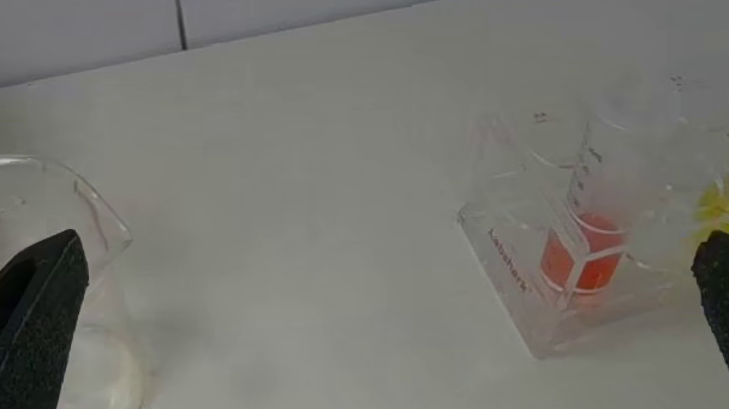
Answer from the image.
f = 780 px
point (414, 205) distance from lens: 40.8 cm
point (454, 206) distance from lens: 41.0 cm
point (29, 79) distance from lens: 45.6 cm
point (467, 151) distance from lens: 43.5 cm
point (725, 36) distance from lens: 51.1 cm
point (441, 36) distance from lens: 49.8 cm
